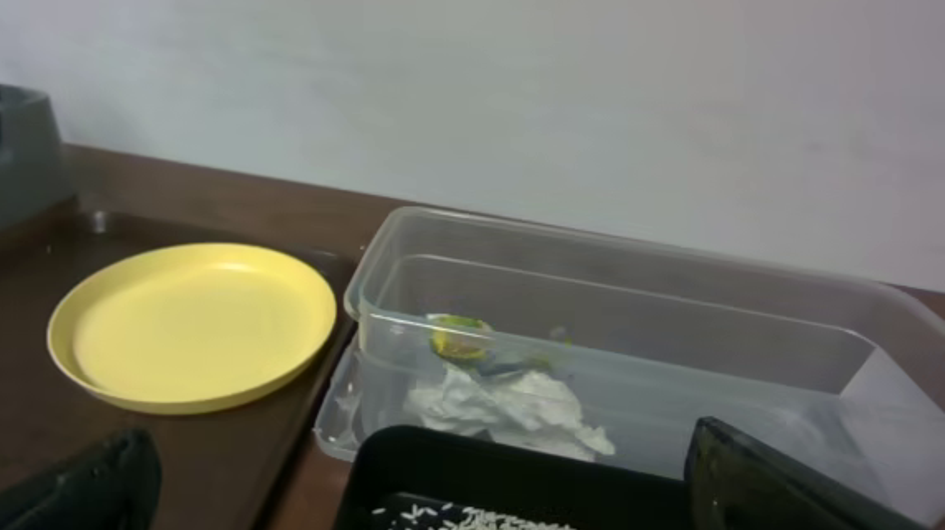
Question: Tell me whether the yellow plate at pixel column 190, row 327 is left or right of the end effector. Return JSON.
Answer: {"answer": "left"}

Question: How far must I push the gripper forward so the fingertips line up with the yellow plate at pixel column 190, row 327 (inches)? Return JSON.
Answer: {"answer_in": 10.1}

